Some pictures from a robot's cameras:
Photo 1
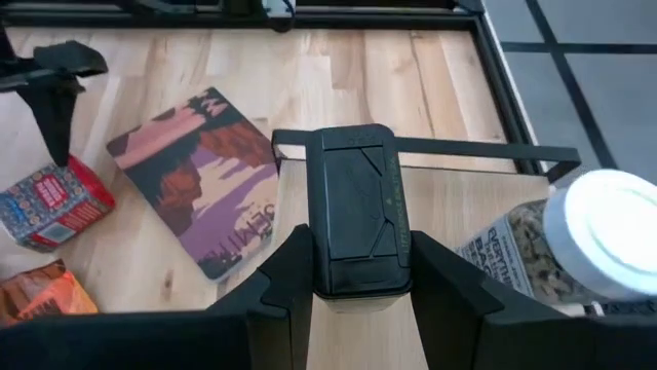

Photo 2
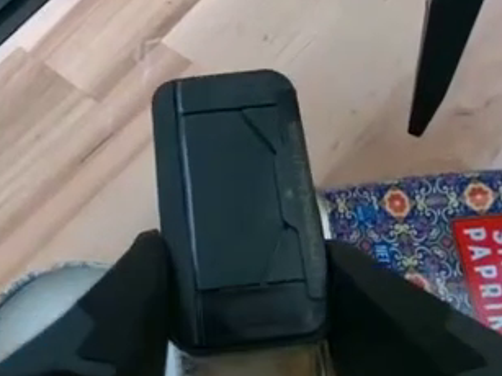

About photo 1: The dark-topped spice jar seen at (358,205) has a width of 0.030 metres.
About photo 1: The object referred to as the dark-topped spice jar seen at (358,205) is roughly 0.055 metres long.
